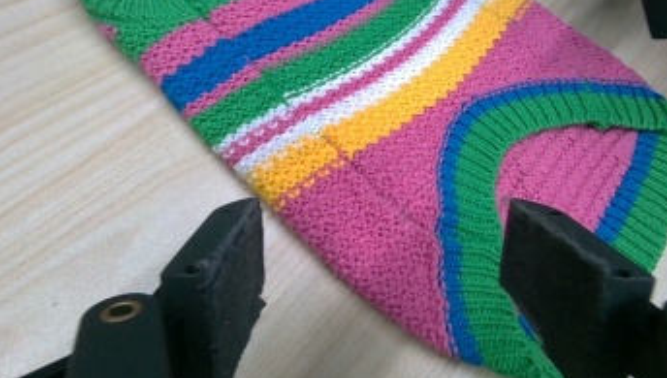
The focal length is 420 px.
camera depth of the spot at pixel x=225, y=373:
7.3 centimetres
the spot at pixel x=357, y=64 or the spot at pixel x=216, y=268 farther away:
the spot at pixel x=357, y=64
depth at the sweater @ x=392, y=115:
16.0 centimetres
